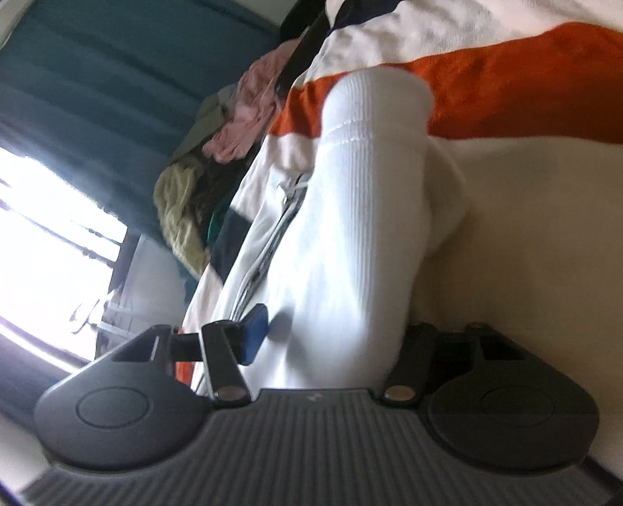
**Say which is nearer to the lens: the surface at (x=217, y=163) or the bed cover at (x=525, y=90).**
the bed cover at (x=525, y=90)

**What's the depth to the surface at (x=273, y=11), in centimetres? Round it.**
126 cm

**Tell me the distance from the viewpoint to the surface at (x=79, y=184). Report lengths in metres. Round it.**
1.07 m

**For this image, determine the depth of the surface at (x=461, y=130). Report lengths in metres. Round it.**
0.14 m

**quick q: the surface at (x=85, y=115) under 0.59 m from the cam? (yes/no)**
no

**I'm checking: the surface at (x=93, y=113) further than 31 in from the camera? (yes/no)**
yes

